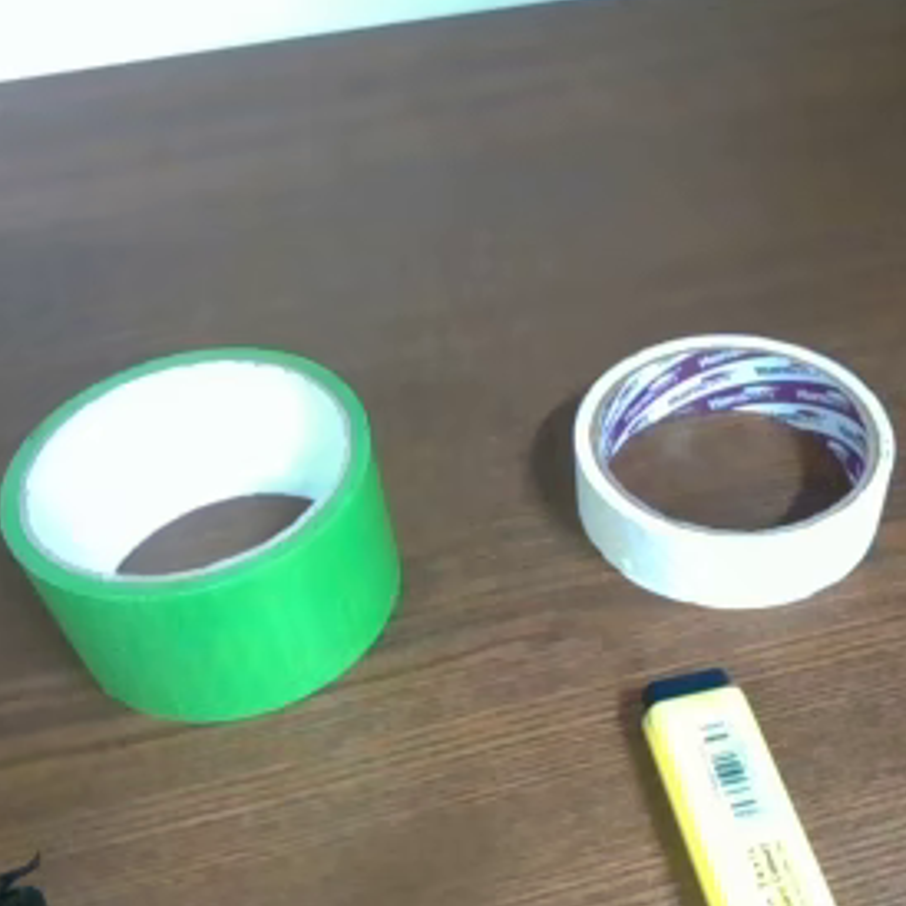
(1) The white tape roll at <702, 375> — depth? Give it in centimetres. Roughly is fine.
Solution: Around 34 centimetres.
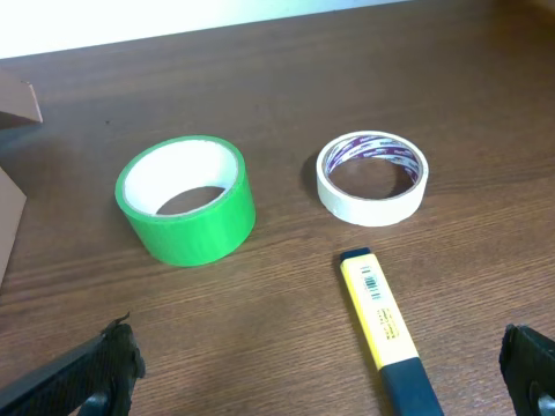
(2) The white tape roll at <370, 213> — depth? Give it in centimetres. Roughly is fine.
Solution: Around 28 centimetres.
